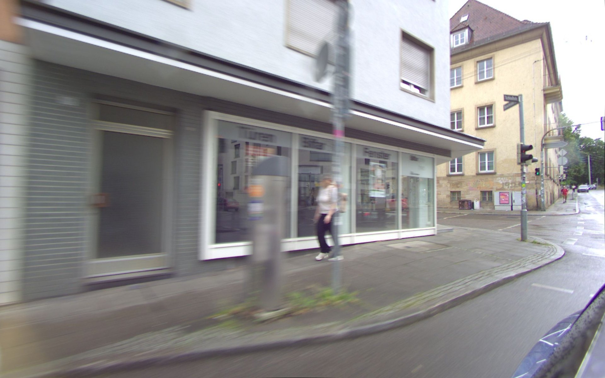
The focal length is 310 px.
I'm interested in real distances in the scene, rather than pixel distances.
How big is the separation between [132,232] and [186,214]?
820 millimetres

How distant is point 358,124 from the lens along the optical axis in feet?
24.2

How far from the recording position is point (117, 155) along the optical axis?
4775mm

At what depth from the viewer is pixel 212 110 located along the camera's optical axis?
5.30 m

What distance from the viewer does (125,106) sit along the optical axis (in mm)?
4840

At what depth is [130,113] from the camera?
15.9 feet

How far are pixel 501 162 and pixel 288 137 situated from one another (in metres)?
25.1

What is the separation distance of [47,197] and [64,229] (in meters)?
0.45

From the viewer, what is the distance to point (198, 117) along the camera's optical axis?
5.24 metres

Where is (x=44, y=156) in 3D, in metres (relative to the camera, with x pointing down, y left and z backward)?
(-0.35, 3.23, -3.99)

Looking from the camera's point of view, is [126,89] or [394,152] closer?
[126,89]

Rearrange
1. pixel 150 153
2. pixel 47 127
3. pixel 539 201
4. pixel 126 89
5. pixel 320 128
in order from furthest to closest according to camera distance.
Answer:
1. pixel 539 201
2. pixel 320 128
3. pixel 150 153
4. pixel 126 89
5. pixel 47 127

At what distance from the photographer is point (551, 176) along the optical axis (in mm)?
27580

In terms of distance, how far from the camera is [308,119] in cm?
663

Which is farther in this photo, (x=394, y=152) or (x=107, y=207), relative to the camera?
(x=394, y=152)

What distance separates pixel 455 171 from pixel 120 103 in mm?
28613

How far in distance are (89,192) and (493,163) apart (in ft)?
94.6

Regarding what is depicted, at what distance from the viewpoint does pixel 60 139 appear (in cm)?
411

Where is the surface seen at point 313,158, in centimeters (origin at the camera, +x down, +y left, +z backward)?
(-89, -50, -1072)

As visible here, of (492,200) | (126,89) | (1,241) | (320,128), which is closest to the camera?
(1,241)

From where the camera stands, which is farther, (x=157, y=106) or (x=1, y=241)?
(x=157, y=106)

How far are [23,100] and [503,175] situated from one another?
2904cm

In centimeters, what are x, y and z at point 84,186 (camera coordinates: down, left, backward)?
(1, 292, -426)
